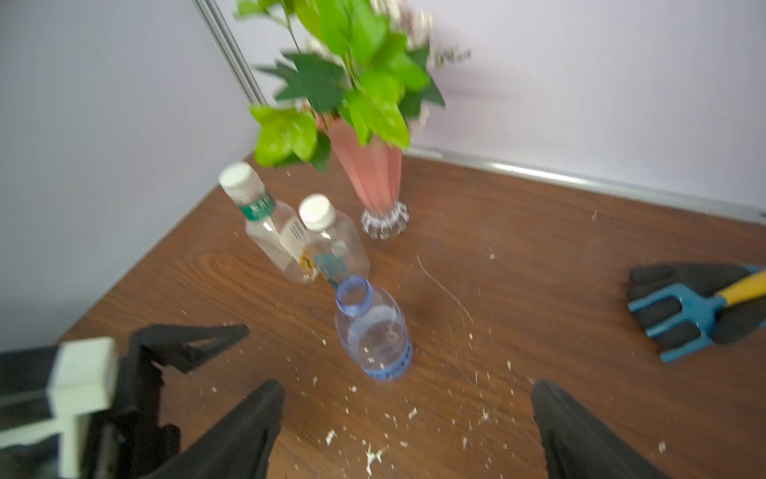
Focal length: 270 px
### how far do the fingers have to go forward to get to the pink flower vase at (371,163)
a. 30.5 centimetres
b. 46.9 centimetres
a

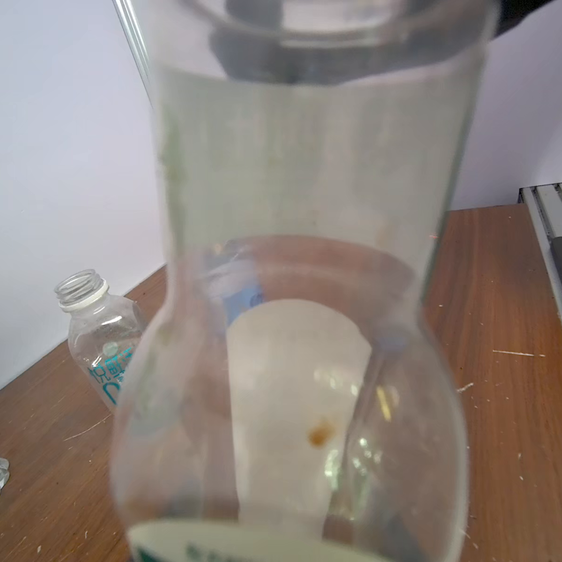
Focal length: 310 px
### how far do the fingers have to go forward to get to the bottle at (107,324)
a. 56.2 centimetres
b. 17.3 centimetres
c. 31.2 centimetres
b

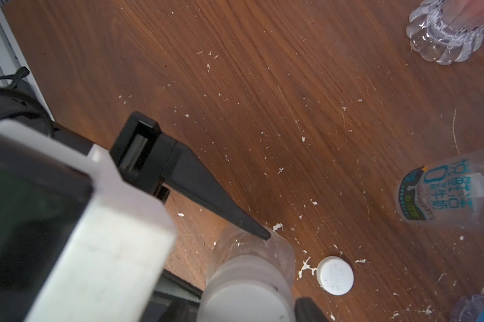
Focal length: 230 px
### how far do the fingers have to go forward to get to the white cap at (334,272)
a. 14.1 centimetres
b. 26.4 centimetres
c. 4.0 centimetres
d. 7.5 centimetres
a

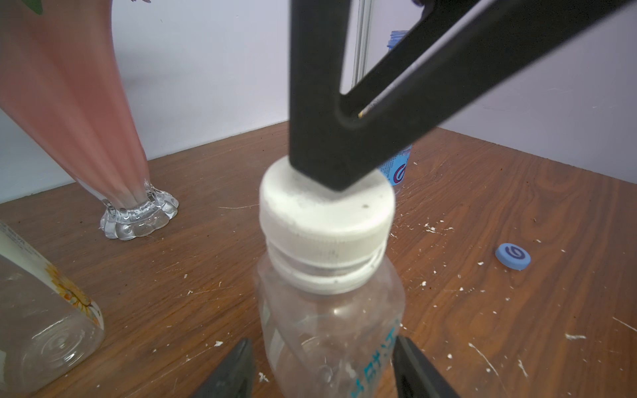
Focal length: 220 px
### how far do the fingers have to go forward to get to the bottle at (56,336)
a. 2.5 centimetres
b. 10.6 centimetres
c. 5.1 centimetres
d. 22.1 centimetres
c

